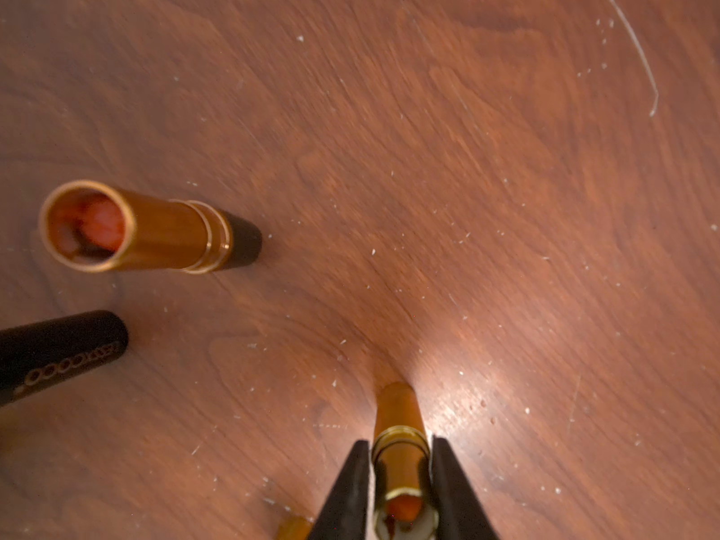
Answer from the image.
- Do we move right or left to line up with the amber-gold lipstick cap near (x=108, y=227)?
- Left.
